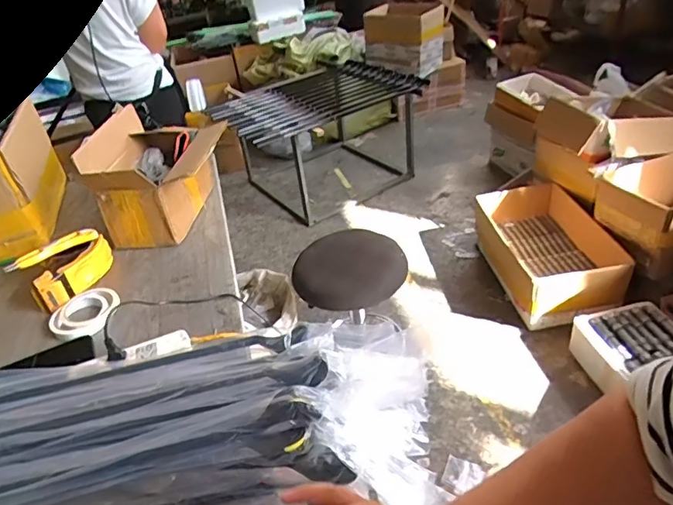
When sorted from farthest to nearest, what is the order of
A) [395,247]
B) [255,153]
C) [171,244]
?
[255,153] → [395,247] → [171,244]

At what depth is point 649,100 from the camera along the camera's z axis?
1405 millimetres

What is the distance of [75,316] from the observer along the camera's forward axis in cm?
82.7

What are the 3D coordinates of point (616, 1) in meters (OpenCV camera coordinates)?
(0.877, -0.784, 1.547)

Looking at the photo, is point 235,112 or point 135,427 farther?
point 235,112

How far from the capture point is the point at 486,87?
2.231 meters

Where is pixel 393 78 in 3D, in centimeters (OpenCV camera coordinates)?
(22.5, -69.0, 196.3)

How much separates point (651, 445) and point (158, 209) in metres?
0.813

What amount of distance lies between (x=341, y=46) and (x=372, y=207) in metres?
0.868

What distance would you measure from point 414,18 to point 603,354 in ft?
5.186

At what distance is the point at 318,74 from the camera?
2267mm

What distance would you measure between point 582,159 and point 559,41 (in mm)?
772

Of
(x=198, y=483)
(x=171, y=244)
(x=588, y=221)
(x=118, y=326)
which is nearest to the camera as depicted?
(x=198, y=483)

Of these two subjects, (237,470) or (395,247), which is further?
(395,247)

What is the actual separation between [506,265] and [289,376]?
1.152m

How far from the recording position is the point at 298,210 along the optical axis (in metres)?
2.210

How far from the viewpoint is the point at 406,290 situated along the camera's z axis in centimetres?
176.3

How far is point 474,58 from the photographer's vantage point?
2516 mm

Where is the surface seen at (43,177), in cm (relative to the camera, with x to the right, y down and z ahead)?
(-60.7, -15.5, 102.4)

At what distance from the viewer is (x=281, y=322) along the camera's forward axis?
130.5 centimetres

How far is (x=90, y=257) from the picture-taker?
888 mm

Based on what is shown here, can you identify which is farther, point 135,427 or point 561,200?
point 561,200

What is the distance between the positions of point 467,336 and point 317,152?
3.995ft
